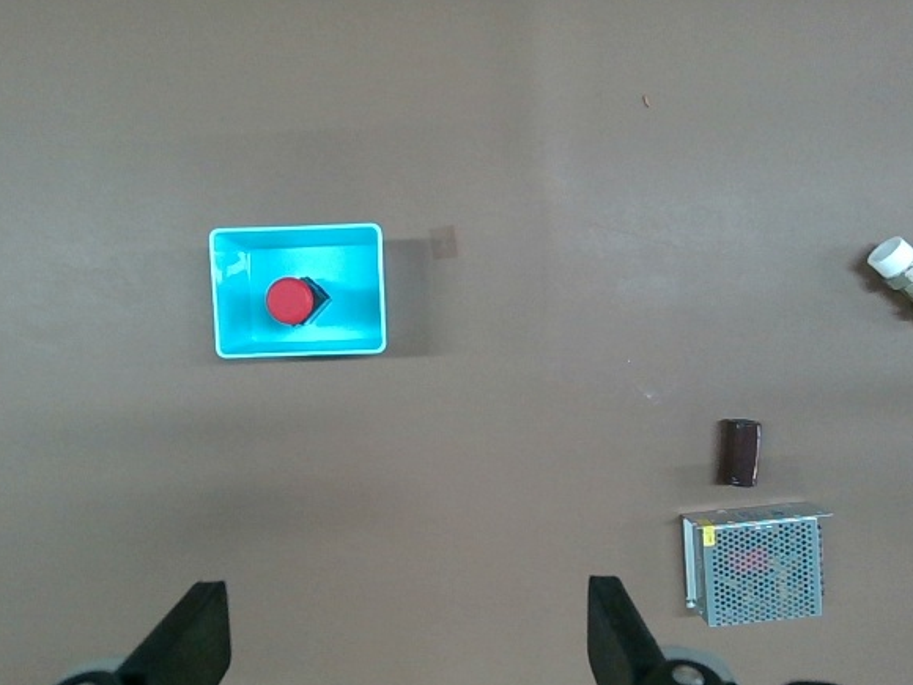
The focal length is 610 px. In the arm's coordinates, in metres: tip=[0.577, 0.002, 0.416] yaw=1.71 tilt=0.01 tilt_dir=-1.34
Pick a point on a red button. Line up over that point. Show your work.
Red button: pixel (290, 296)
Going straight down, the gripper lands at: (443, 388)
Gap right in the image ≈ -0.122 m
Gap up in the image ≈ 0.089 m
Image right, in the arm's axes = (cos(yaw), sin(yaw)) = (cos(1.71), sin(1.71)) = (-0.139, 0.990)
Image up, in the arm's axes = (-sin(yaw), cos(yaw)) = (-0.990, -0.139)
Move = gap right × image right + gap up × image up = -0.122 × (-0.139, 0.990) + 0.089 × (-0.990, -0.139) = (-0.071, -0.133) m
Target = tip + move = (0.577, 0.002) + (-0.071, -0.133) = (0.506, -0.131) m
Length of the move = √((-0.071)² + (-0.133)²) = 0.151 m
Already lined up (within 0.02 m)? 0.151 ≥ 0.02, so no
